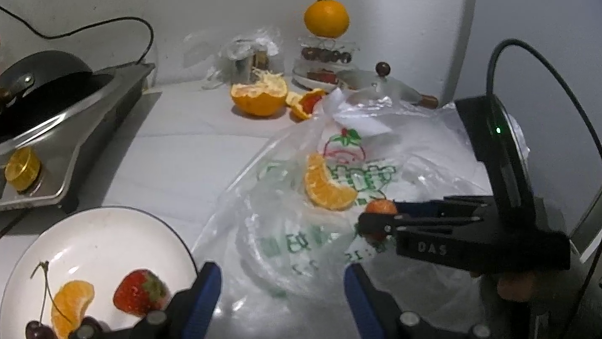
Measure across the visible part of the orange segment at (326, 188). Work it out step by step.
Real span ≈ 5.5 cm
Opposite edges: (307, 168), (346, 208)
Span in the image = √((346 - 307)² + (208 - 168)²) = 56 px
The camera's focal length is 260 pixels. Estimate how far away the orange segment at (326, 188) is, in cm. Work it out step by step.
Depth = focal length · real span / span in the image = 260 · 5.5 / 56 = 25.5 cm
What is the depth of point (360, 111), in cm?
25.3
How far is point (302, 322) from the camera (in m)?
0.17
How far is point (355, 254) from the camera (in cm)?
21.8
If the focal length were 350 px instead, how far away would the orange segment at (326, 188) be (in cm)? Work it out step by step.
Depth = focal length · real span / span in the image = 350 · 5.5 / 56 = 34.4 cm
